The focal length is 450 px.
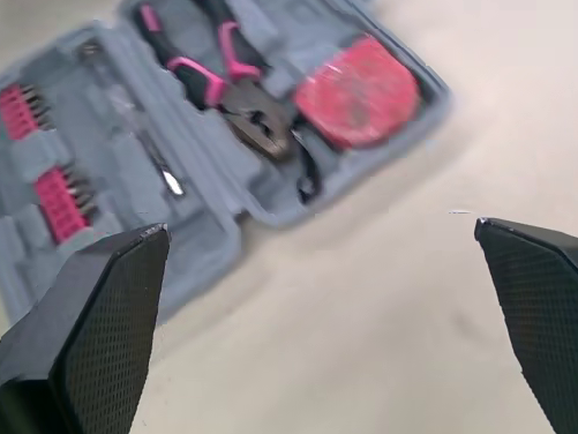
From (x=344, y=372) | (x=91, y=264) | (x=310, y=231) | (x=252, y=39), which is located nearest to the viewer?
(x=91, y=264)

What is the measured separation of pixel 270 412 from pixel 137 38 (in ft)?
0.761

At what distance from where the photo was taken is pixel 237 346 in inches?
8.68

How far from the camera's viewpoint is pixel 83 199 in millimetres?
247

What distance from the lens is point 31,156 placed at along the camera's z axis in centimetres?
25.9

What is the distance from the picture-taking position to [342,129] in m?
0.232

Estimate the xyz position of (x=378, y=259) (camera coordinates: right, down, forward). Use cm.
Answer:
(4.4, 2.1, 22.5)

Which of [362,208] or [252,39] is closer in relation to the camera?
[362,208]

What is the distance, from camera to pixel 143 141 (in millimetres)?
256

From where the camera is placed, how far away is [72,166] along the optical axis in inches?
10.23

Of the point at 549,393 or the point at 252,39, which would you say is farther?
the point at 252,39

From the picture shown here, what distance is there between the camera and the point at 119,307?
7.4 cm

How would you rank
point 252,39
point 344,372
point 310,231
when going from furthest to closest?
point 252,39 > point 310,231 > point 344,372

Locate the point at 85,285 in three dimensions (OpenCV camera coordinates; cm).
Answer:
(-3.0, 1.0, 6.8)

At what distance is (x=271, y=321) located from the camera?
22.2cm

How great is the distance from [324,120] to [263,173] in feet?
0.138

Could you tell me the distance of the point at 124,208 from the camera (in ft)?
0.801

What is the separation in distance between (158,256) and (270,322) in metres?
0.134

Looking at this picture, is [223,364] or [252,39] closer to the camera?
[223,364]

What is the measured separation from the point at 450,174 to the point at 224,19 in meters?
0.163

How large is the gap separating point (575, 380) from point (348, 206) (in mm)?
169

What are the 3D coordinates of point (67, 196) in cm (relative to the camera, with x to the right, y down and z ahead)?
(-12.1, -1.1, 24.6)

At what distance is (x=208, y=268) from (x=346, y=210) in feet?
0.249
